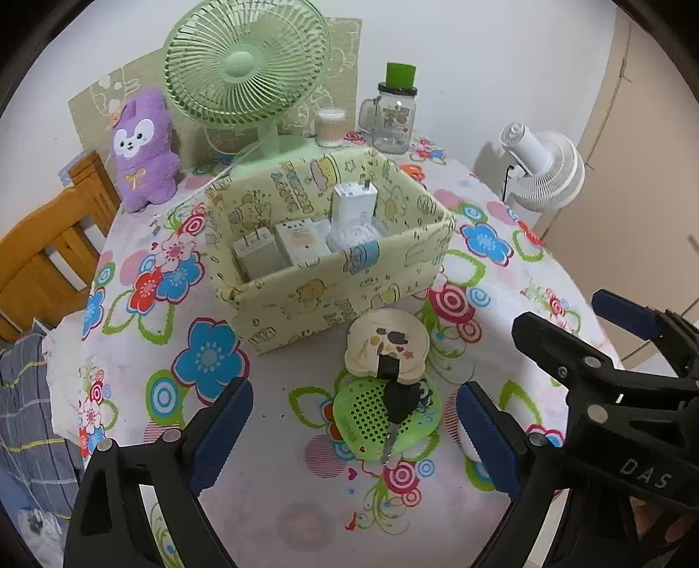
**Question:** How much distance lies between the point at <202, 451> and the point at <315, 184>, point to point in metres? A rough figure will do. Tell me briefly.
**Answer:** Estimated: 0.28 metres.

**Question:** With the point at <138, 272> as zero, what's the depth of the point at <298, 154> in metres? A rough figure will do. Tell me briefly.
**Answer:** The point at <298, 154> sits 0.13 metres further back.

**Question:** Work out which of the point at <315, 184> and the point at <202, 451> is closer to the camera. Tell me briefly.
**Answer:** The point at <202, 451> is closer.

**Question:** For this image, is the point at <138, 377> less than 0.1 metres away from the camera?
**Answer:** Nope.

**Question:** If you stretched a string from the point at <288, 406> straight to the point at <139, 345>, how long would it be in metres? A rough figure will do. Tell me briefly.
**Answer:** Looks like 0.19 metres.

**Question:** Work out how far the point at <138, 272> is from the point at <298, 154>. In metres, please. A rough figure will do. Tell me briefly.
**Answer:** approx 0.33 metres

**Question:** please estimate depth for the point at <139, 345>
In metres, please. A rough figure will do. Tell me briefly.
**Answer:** 0.23 metres.

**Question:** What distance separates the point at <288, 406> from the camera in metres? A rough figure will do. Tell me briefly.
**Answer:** Maybe 0.21 metres.

